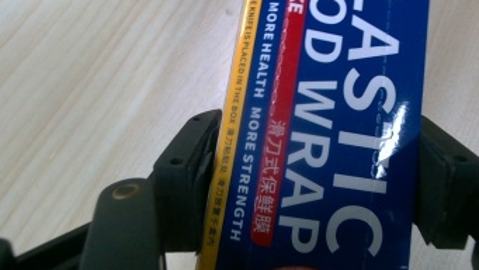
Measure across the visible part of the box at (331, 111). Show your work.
True size ≈ 5.0 cm
Opposite edges: (225, 104), (418, 118)
Apparent size = √((418 - 225)² + (118 - 104)²) = 194 px
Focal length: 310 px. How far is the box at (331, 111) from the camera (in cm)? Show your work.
Depth = focal length · true size / apparent size = 310 · 5.0 / 194 = 8.0 cm
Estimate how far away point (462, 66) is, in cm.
14.0
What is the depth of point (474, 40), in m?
0.14
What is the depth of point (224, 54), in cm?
13.2
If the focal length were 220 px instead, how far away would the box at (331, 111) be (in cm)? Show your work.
Depth = focal length · true size / apparent size = 220 · 5.0 / 194 = 5.7 cm
